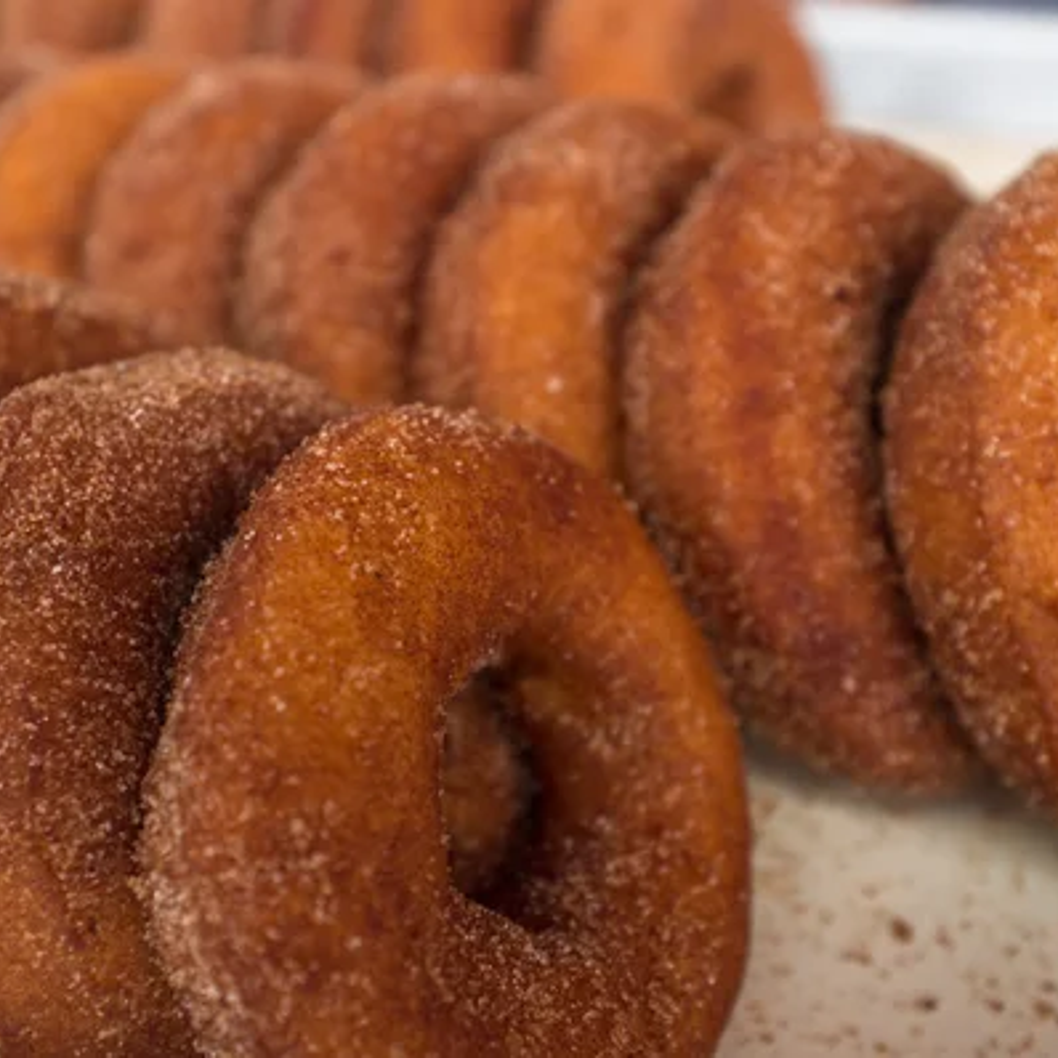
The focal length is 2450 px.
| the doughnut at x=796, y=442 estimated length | 0.080 m. |
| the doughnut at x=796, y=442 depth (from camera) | 0.306 m. |
